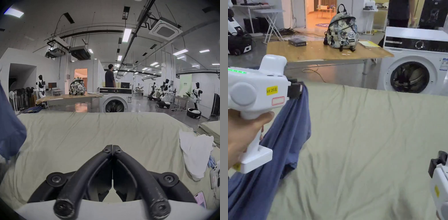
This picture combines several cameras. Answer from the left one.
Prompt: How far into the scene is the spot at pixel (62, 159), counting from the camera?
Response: 28 centimeters

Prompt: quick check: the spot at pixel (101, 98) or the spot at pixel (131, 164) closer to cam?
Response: the spot at pixel (131, 164)

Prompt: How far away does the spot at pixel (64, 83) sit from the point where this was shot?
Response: 534 centimeters

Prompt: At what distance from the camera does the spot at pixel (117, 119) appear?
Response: 74 centimeters

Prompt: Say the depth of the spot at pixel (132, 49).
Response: 670 centimeters

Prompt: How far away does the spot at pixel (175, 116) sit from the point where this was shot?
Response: 247 centimeters

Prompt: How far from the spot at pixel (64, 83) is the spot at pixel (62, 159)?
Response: 639 centimeters

